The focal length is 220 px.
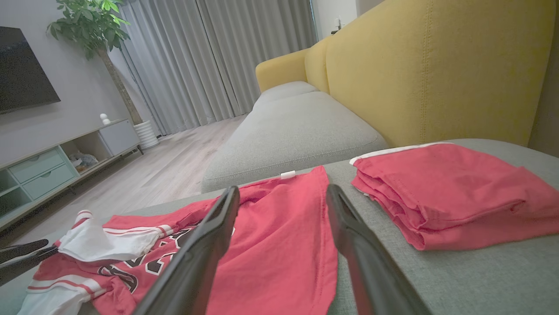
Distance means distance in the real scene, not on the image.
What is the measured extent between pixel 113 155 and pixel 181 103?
60.78 inches

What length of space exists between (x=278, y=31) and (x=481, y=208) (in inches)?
141.73

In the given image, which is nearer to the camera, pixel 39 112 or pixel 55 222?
pixel 55 222

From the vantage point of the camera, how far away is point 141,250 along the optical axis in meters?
0.273

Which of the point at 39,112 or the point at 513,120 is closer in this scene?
the point at 513,120

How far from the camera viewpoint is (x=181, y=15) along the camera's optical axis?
9.847 ft

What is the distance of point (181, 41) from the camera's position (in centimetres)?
314.4

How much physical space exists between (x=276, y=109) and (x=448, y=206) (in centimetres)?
102.0

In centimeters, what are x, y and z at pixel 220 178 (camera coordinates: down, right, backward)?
(0.7, -17.0, -61.6)

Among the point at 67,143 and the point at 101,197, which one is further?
the point at 67,143

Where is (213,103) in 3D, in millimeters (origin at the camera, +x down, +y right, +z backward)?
(-1185, -1084, -3521)

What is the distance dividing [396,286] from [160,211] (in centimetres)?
44.5

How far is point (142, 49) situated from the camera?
318.4cm

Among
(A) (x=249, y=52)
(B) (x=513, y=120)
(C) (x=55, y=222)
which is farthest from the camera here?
(A) (x=249, y=52)

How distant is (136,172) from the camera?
215.6 centimetres

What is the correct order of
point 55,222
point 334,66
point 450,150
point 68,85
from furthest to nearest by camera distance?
point 68,85 → point 55,222 → point 334,66 → point 450,150

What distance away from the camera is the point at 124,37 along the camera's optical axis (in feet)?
8.593

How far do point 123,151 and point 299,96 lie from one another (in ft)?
7.440

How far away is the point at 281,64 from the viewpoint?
252.9 cm

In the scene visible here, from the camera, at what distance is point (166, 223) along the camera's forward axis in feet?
1.083

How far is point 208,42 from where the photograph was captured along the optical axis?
314.7 centimetres

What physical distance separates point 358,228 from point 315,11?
3.385 metres

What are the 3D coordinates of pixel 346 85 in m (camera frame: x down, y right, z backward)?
(-0.432, 0.317, -1.027)
